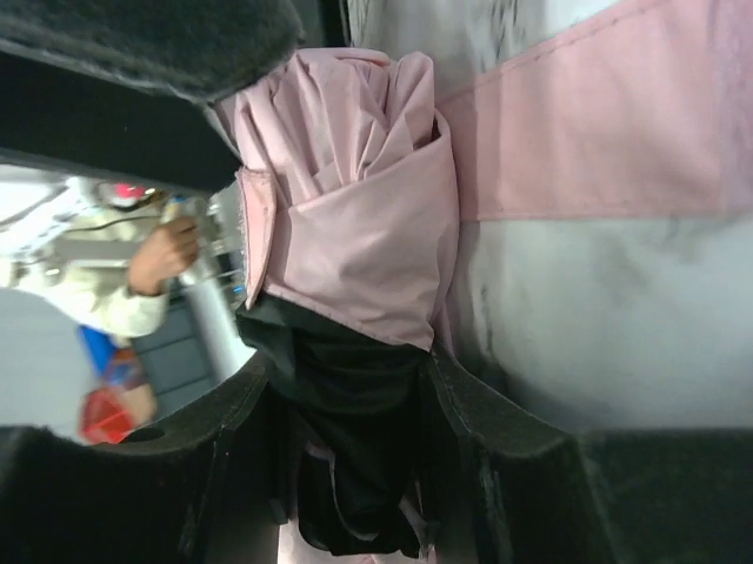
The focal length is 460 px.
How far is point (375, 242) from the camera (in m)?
0.100
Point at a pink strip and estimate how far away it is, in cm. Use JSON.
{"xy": [597, 123], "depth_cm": 7.4}
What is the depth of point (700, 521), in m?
0.029
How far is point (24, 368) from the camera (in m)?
3.047
